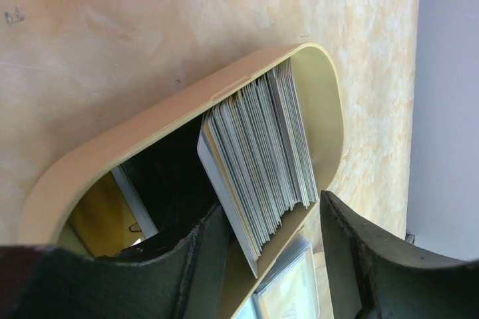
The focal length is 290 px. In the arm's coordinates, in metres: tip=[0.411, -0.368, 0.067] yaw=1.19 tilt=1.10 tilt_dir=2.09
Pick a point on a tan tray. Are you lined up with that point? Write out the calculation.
Tan tray: pixel (76, 172)
Going straight down, the gripper lands at: (262, 194)
Gap right in the image ≈ -0.086 m
Gap up in the image ≈ 0.021 m
Image right, in the arm's axes = (cos(yaw), sin(yaw)) = (cos(1.19), sin(1.19)) = (0.372, 0.928)
Image up, in the arm's axes = (-sin(yaw), cos(yaw)) = (-0.928, 0.372)
Move = gap right * image right + gap up * image up = -0.086 * (0.372, 0.928) + 0.021 * (-0.928, 0.372) = (-0.051, -0.072) m
Goal = tip + move = (0.411, -0.368) + (-0.051, -0.072) = (0.360, -0.440) m
Distance to move = sqrt((-0.051)^2 + (-0.072)^2) = 0.088 m
Lined up (within 0.02 m)? 0.088 >= 0.02, so no
